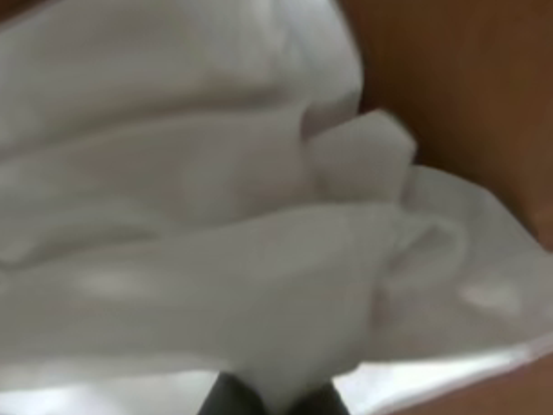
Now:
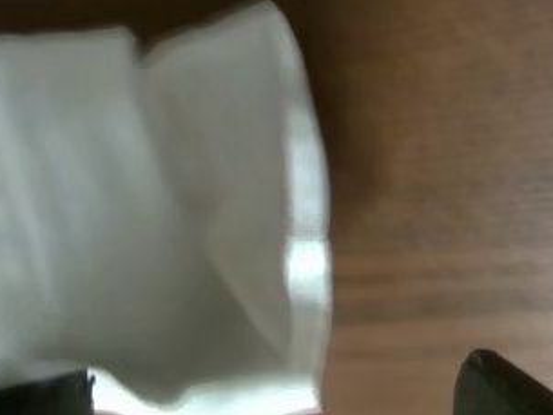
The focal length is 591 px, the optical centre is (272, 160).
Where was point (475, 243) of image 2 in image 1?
out of view
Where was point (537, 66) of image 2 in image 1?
out of view
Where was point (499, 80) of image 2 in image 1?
out of view
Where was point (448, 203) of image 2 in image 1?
out of view
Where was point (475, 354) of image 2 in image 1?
on the gripper
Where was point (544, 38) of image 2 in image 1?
out of view
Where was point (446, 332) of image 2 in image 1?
out of view
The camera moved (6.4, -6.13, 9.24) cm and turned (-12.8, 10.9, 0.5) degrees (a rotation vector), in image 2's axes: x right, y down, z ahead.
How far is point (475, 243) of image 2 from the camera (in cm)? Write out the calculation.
In image 1: out of view, so can't triangulate
Estimated depth ≈ 12.4 cm
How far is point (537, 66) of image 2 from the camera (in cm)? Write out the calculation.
In image 1: out of view, so can't triangulate
Estimated depth ≈ 11.0 cm
